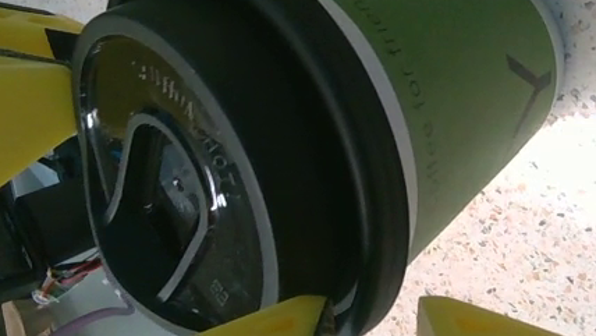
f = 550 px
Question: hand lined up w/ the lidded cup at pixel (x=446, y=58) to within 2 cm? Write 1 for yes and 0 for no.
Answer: 0

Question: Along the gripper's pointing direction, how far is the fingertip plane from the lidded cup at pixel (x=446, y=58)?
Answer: approx. 4 cm

